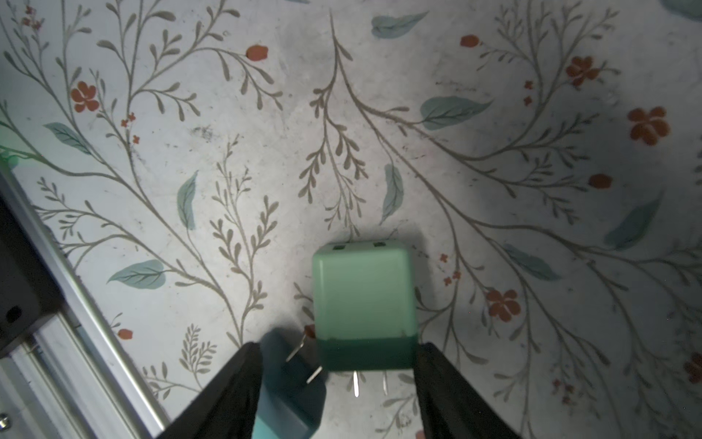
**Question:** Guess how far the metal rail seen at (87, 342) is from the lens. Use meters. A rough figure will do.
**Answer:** About 0.14 meters.

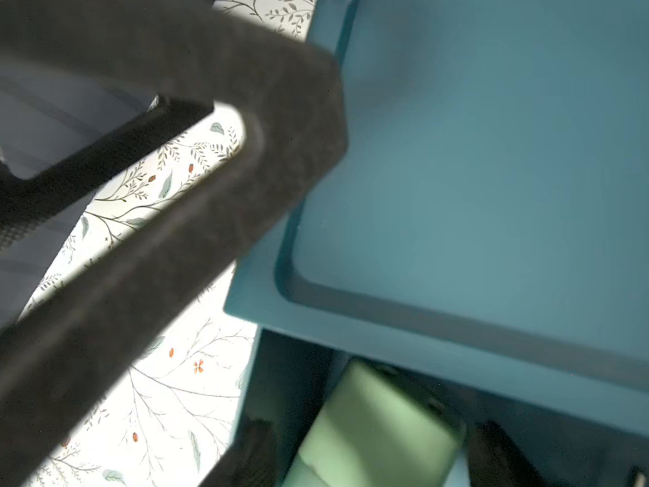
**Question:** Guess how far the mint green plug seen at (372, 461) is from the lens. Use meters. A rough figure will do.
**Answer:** About 0.10 meters.

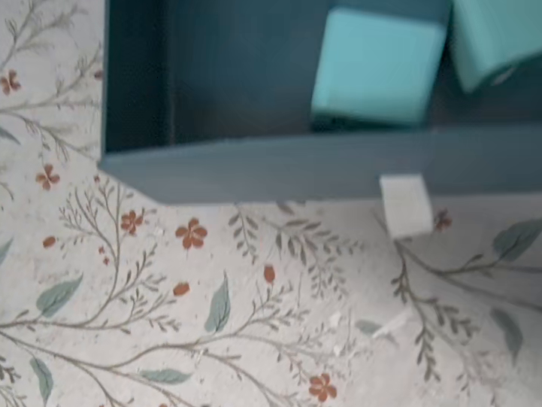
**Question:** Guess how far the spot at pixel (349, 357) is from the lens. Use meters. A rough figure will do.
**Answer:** About 0.26 meters.

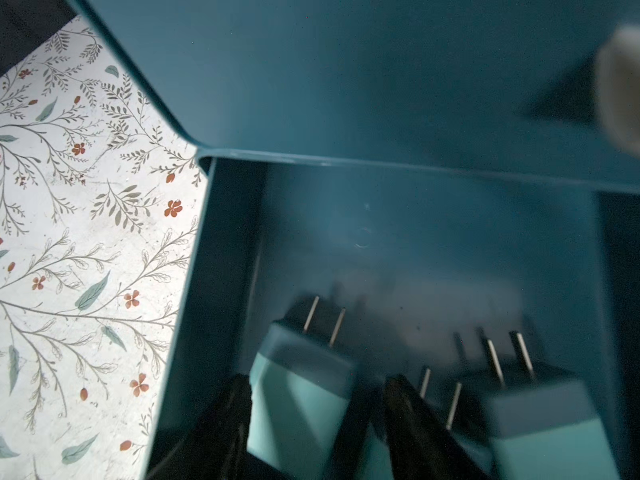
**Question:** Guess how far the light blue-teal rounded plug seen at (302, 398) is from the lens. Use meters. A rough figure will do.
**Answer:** About 0.10 meters.

